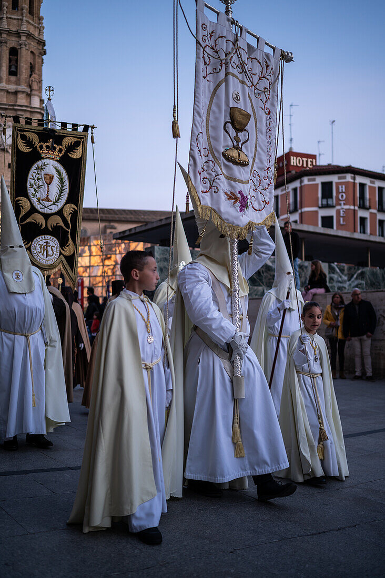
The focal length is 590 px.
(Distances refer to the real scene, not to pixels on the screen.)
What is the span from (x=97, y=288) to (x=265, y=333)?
19.7 meters

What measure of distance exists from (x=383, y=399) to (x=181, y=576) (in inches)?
301

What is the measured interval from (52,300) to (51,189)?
4.63 ft

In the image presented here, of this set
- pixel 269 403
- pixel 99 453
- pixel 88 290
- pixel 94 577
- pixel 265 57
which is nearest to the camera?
pixel 94 577

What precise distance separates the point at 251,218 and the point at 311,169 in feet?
161

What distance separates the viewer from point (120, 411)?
138 inches

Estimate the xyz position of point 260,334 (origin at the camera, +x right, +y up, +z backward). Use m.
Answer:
(0.85, -0.58, -7.36)

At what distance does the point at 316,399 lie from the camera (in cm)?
495

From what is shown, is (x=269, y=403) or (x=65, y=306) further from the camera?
(x=65, y=306)

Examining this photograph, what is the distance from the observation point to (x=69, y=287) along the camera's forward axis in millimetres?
8359

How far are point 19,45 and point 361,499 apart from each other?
5020 centimetres

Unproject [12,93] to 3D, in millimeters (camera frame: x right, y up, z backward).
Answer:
(-14332, 15633, -46781)

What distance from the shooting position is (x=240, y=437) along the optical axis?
13.4 ft

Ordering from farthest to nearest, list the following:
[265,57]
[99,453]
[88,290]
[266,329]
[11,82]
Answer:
[11,82] > [88,290] > [266,329] > [265,57] > [99,453]

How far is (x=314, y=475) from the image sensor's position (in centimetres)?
466

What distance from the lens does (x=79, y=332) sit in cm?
885

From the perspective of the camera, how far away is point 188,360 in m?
4.42

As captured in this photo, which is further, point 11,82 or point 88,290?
point 11,82

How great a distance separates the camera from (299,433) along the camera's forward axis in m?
4.81

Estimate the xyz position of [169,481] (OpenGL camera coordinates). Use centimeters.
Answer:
(-16, -133, -405)

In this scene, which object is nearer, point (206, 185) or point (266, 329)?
point (206, 185)

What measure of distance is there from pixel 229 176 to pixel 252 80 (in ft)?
3.02

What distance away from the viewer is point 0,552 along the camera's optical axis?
3.00m
